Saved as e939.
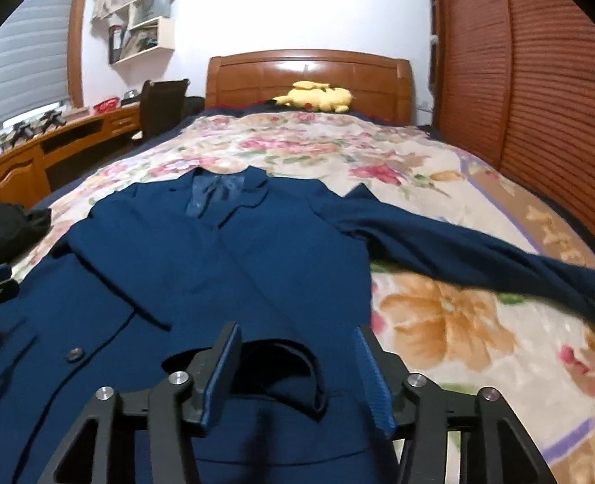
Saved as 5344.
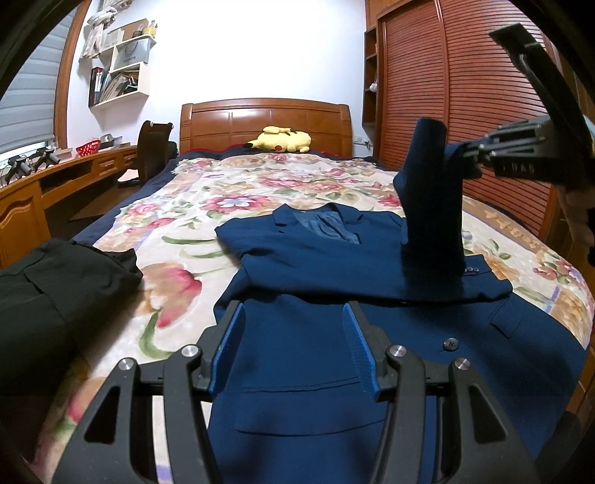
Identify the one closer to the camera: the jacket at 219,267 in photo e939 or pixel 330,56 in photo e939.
The jacket at 219,267 in photo e939.
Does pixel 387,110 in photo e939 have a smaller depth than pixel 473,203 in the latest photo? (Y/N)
N.
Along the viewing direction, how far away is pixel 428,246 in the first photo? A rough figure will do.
26 centimetres.
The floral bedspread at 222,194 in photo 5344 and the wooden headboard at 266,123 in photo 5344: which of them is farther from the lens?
The wooden headboard.
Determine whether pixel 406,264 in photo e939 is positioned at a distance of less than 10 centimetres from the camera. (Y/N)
N.
